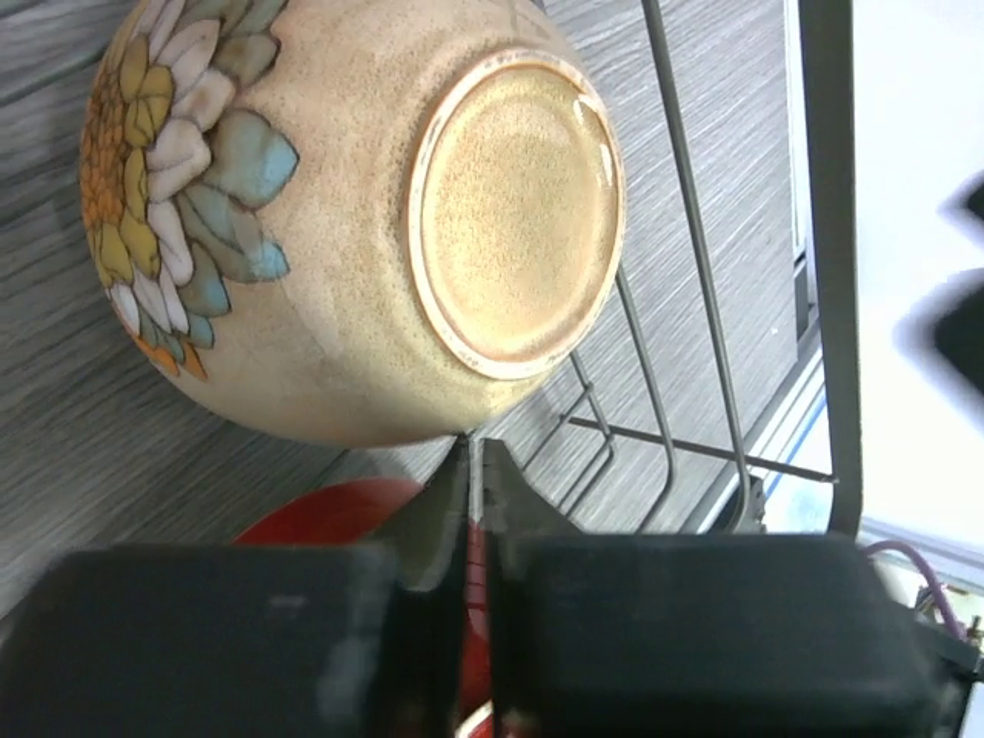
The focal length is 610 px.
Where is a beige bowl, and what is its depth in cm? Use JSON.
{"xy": [354, 203], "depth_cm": 8.8}
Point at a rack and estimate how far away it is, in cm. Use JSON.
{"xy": [824, 23], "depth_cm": 12.0}
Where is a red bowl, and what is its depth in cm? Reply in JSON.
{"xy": [349, 500], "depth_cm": 17.3}
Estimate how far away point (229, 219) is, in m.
0.090
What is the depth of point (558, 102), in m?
0.106
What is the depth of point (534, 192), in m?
0.108
